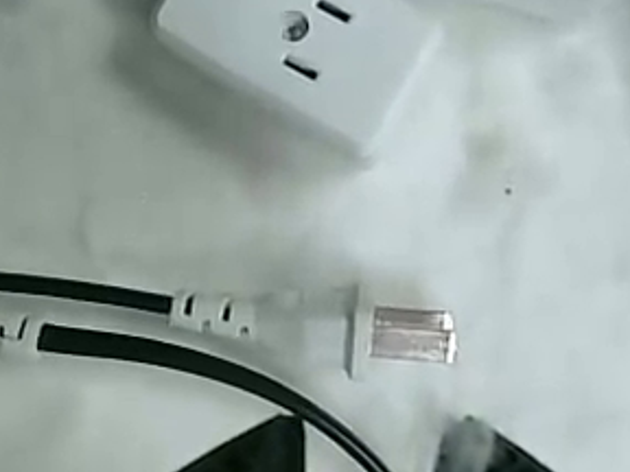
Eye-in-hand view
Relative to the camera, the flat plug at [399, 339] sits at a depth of 0.20 m.
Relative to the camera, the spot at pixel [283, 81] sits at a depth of 0.18 m.
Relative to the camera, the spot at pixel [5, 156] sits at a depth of 0.20 m.
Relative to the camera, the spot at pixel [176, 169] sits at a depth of 0.20 m.
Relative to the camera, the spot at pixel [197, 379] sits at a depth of 0.20 m.
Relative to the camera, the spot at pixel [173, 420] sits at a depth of 0.20 m.
